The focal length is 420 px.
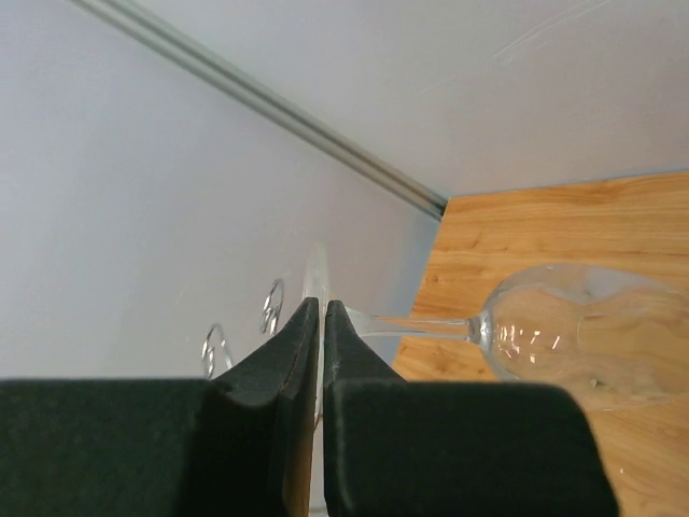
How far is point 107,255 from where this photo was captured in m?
0.534

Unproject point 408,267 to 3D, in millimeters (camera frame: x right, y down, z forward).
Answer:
(123, 22, 766)

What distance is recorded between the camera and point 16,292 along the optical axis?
0.489 metres

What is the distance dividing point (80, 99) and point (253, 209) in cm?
25.5

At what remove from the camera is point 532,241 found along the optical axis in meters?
0.556

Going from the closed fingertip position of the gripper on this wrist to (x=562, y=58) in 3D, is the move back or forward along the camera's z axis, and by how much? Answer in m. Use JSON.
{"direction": "forward", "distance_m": 0.211}

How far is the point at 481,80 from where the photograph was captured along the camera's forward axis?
1.393 ft

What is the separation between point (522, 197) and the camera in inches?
23.59

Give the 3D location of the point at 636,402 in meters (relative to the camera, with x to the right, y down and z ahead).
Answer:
(0.269, 0.134, 0.378)

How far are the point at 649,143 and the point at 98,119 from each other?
63.1 centimetres

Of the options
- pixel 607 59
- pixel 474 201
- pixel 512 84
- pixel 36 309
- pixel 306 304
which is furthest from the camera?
pixel 474 201

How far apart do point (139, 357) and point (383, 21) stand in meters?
0.500

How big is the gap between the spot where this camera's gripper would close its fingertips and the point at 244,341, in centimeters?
50.8

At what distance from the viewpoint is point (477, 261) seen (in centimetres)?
62.6

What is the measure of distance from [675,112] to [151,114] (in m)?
0.584

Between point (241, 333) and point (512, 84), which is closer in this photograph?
point (512, 84)

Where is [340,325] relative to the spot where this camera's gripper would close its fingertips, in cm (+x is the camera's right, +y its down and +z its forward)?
(0.6, -0.1, -3.5)

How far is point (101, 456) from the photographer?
30 mm

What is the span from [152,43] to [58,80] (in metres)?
0.122

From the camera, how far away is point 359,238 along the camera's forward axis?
28.15 inches

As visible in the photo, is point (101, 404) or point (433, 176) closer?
point (101, 404)

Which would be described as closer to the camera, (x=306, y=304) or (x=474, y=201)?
(x=306, y=304)

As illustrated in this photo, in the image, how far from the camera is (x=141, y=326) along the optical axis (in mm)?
556

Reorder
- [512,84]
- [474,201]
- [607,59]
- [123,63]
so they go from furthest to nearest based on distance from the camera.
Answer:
[474,201] → [123,63] → [512,84] → [607,59]

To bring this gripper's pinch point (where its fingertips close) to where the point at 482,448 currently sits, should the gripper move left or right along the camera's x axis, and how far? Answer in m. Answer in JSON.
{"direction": "right", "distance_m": 0.017}

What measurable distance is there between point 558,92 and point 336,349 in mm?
411

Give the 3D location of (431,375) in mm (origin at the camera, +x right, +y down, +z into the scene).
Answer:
(132, 176, 615)
